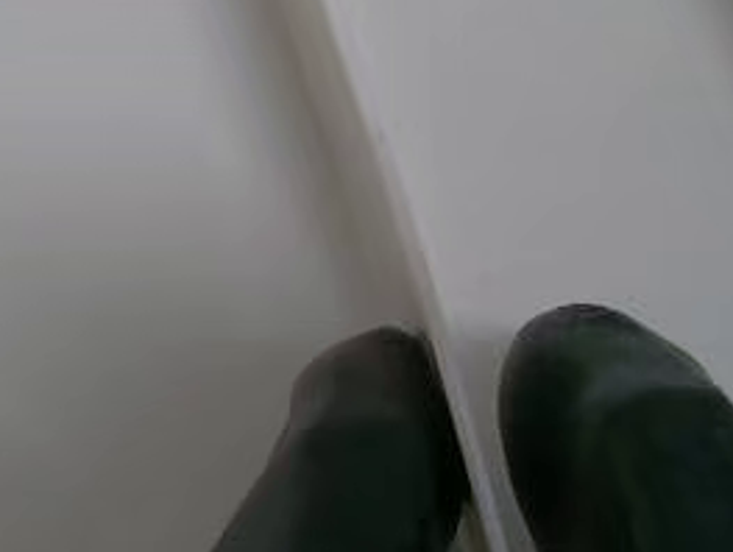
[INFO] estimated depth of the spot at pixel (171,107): 12.8 cm
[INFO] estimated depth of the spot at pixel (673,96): 11.7 cm
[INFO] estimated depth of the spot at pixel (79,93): 13.1 cm
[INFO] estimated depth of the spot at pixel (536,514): 8.1 cm
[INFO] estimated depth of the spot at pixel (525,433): 8.3 cm
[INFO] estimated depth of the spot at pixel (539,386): 8.3 cm
